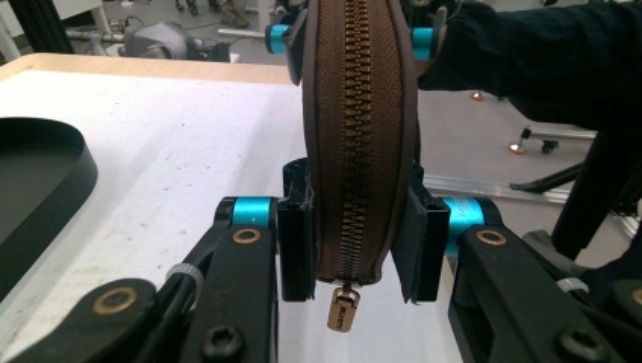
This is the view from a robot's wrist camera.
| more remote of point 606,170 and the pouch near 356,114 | point 606,170 |
